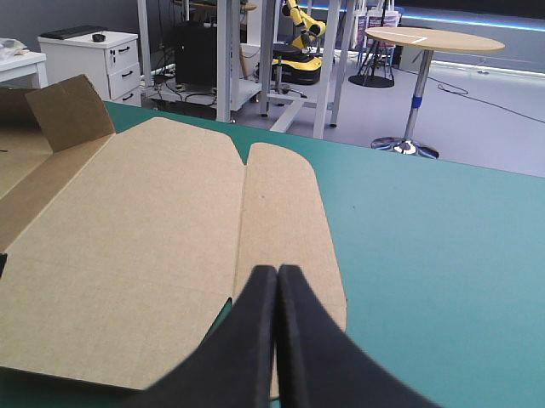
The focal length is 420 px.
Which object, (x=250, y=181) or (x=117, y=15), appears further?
(x=117, y=15)

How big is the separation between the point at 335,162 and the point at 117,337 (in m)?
0.417

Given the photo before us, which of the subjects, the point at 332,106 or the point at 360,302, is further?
the point at 332,106

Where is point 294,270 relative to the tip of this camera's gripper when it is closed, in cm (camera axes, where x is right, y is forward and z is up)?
(0.5, -0.8, 0.9)

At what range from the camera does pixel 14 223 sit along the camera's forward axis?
406 mm

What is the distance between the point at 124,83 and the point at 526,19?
14.308ft

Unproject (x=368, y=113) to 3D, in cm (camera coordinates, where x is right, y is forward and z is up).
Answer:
(79.3, 344.9, 58.0)

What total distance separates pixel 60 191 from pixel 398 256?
1.187 ft

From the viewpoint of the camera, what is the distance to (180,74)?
3055 mm

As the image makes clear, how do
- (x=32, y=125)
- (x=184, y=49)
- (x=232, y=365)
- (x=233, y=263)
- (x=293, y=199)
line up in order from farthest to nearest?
1. (x=184, y=49)
2. (x=32, y=125)
3. (x=293, y=199)
4. (x=233, y=263)
5. (x=232, y=365)

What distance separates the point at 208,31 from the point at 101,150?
8.369 ft

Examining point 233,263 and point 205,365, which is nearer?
point 205,365

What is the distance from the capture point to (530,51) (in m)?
4.720

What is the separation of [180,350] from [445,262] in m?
0.280

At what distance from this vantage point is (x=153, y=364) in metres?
0.290

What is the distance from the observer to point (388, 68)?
4.708 meters

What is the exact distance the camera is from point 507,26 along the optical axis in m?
4.678

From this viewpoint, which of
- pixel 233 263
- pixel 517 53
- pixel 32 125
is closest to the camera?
pixel 233 263

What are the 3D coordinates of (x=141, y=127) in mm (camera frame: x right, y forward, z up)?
(-196, 639, 85)

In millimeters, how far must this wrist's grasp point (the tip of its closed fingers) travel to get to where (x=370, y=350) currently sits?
236

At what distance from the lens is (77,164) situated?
510mm

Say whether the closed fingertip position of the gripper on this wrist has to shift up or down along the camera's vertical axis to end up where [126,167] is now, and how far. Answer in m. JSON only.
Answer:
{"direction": "up", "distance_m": 0.052}

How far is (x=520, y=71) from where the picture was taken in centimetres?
482.2

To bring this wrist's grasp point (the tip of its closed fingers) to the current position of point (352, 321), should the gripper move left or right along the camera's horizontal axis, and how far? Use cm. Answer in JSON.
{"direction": "right", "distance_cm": 6.5}

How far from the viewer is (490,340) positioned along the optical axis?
1.133 ft

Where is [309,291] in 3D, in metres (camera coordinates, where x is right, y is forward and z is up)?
(0.009, 0.102, -0.026)

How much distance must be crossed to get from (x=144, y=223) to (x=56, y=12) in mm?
2898
